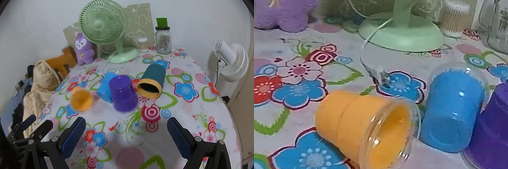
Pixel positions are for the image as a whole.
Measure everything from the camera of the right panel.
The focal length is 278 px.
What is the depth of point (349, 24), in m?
0.584
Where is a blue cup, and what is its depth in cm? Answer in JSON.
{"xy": [451, 109], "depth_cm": 26.5}
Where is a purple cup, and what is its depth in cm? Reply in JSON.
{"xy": [506, 136], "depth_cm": 23.8}
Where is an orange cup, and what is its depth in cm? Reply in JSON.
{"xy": [368, 133], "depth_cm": 21.5}
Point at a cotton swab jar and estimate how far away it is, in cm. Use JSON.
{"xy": [455, 19], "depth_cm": 56.0}
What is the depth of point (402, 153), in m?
0.273
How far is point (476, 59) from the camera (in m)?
0.493
